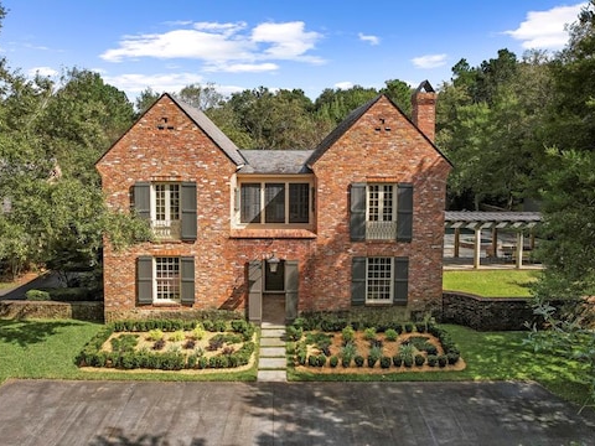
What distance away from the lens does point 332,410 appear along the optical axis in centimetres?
1429

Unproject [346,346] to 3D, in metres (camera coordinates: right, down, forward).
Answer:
(1.69, 4.26, 17.93)

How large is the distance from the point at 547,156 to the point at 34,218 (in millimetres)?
19212

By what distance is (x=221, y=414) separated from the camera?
13.9 metres

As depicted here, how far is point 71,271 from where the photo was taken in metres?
28.8

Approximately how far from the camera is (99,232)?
55.8 ft

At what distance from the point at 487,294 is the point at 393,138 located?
9.61 meters

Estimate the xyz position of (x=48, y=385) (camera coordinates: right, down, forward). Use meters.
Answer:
(-7.54, 4.94, 15.51)

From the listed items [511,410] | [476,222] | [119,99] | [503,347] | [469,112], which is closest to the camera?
[511,410]

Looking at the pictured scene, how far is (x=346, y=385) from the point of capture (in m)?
15.9

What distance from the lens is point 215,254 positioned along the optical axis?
20747 mm

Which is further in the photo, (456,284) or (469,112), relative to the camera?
(469,112)

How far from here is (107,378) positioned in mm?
16082

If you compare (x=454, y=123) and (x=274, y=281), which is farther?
(x=454, y=123)

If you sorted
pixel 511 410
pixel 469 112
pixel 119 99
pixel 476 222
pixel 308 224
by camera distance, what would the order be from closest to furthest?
pixel 511 410, pixel 308 224, pixel 476 222, pixel 469 112, pixel 119 99

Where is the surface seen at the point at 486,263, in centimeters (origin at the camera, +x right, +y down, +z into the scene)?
(1136, 242, 3144)

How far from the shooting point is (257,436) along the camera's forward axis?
12799 millimetres

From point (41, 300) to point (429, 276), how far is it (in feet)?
55.4

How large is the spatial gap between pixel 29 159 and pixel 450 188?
43.1 m

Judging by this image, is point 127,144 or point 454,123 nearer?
point 127,144

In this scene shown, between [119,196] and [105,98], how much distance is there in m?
56.4

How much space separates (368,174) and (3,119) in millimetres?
13086

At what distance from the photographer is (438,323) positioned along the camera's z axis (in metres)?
21.6
